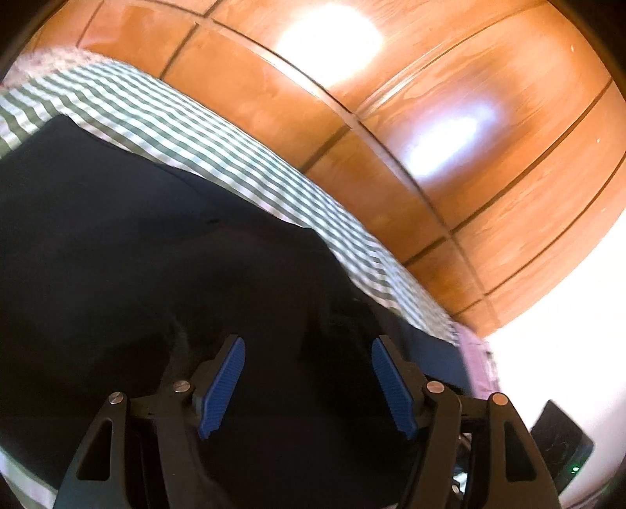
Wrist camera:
(1) Which is further off, the spot at (432,220) or the spot at (477,97)? Answer in a sentence.
Solution: The spot at (432,220) is farther.
(2) i need the depth for the spot at (391,151)
Tell me briefly.
Solution: About 43.0 cm from the camera.
(3) Which is farther out, the spot at (110,358) or the spot at (200,157)? Answer in a sentence.
Solution: My answer is the spot at (200,157).
(4) Compute the depth of the spot at (365,203) in camera coordinates. Tell me briefly.
Solution: 51.5 cm, roughly.
(5) Camera-to-spot at (368,275) range? Tell me briefly.
Solution: Depth: 34.9 cm.
(6) How distant is the spot at (110,358) from the spot at (432,220)? Tell me briefly.
Solution: Somewhere around 63.1 cm.
